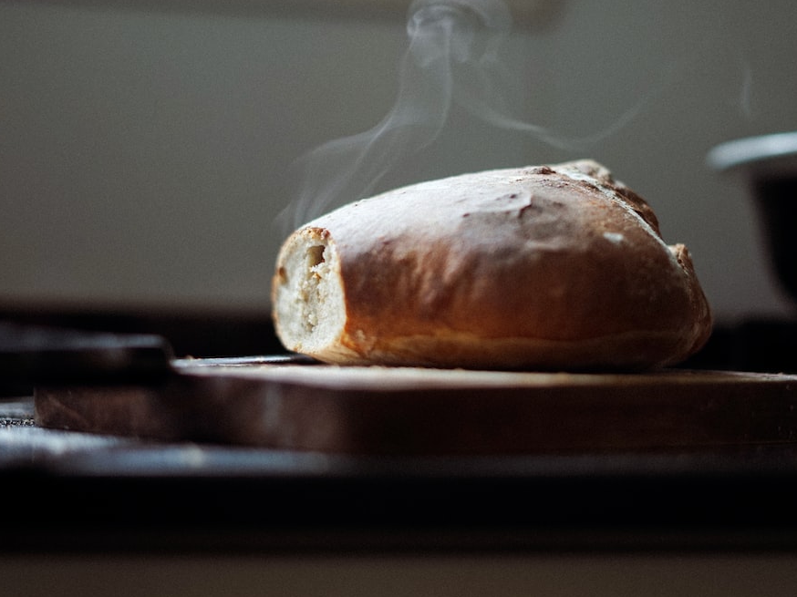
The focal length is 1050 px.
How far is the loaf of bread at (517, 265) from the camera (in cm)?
63.8
